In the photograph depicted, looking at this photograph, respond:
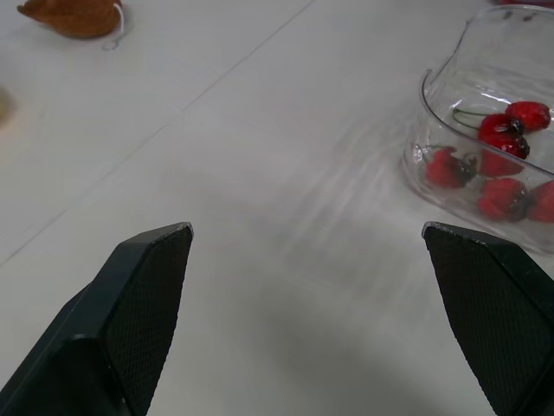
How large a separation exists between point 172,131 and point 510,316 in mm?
287

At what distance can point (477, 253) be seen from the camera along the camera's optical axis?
0.076m

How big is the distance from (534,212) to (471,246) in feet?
0.639

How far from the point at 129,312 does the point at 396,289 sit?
0.613ft

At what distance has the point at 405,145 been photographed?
277 mm

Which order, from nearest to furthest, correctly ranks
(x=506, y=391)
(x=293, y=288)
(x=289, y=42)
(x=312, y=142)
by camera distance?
1. (x=506, y=391)
2. (x=293, y=288)
3. (x=312, y=142)
4. (x=289, y=42)

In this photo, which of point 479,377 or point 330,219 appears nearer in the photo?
point 479,377

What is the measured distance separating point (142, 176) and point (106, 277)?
22.6 centimetres

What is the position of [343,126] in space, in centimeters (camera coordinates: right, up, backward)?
(5.6, 7.0, -29.3)

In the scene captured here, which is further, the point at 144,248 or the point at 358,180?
the point at 358,180

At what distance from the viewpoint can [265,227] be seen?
242mm

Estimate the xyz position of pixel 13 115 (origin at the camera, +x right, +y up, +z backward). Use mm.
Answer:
(-256, 89, -325)

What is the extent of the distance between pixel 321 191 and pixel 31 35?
40.6cm

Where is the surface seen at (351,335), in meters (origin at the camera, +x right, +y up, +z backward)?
(0.043, -0.075, -0.200)

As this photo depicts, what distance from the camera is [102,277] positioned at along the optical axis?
6.5 centimetres

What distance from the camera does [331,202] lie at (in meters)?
0.253

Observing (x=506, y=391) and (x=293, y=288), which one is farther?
(x=293, y=288)

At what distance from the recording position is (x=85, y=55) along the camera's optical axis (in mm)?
373

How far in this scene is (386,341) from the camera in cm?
19.5

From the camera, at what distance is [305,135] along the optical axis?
289 millimetres

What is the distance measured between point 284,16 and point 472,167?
27.9cm

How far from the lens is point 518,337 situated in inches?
2.47

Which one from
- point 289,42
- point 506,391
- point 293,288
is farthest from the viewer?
point 289,42
